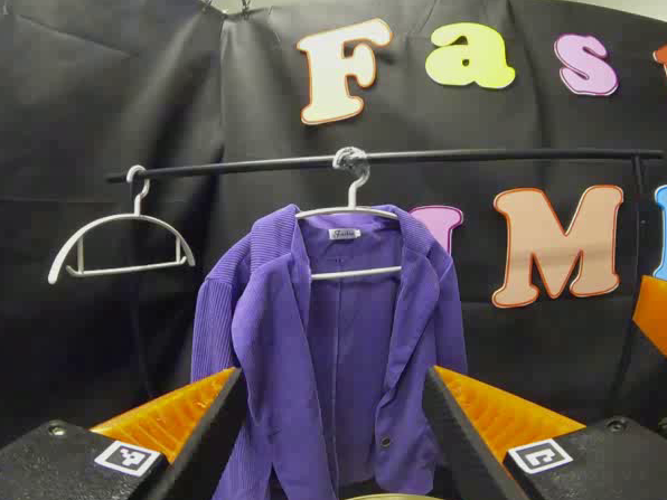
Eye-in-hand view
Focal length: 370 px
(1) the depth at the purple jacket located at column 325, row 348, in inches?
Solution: Approximately 20.4 in.
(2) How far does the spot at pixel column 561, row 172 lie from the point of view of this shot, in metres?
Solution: Approximately 0.656 m.
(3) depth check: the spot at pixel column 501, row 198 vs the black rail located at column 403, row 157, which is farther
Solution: The spot at pixel column 501, row 198.
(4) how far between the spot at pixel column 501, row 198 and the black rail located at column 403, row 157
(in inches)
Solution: Approximately 14.2 in.
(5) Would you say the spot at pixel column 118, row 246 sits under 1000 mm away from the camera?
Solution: Yes.
